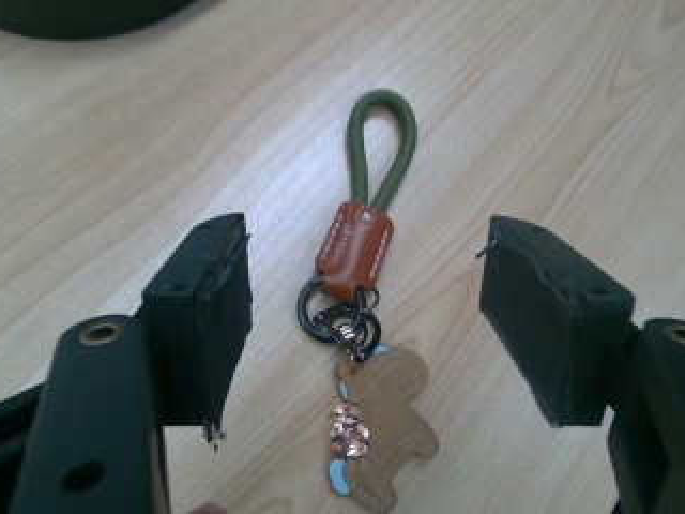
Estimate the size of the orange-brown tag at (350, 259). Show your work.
Real span ≈ 3.9 cm
Endpoints: (336, 297), (369, 209)
Span in pixels = sqrt((369 - 336)^2 + (297 - 209)^2) = 94 px
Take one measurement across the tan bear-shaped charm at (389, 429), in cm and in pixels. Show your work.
Real span ≈ 3.8 cm
Endpoints: (333, 425), (434, 433)
Span in pixels = sqrt((434 - 333)^2 + (433 - 425)^2) = 101 px
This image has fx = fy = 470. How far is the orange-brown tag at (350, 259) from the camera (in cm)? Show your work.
Depth = focal length * real span / span in pixels = 470 * 3.9 / 94 = 19.5 cm
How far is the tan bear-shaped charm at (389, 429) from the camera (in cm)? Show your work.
Depth = focal length * real span / span in pixels = 470 * 3.8 / 101 = 17.7 cm
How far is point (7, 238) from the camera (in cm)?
17.8
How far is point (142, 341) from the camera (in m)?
0.073
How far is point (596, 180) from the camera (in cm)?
23.0
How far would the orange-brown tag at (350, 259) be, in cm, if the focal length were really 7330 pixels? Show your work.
Depth = focal length * real span / span in pixels = 7330 * 3.9 / 94 = 304.1 cm
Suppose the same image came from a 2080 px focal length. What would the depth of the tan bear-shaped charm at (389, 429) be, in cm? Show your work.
Depth = focal length * real span / span in pixels = 2080 * 3.8 / 101 = 78.3 cm
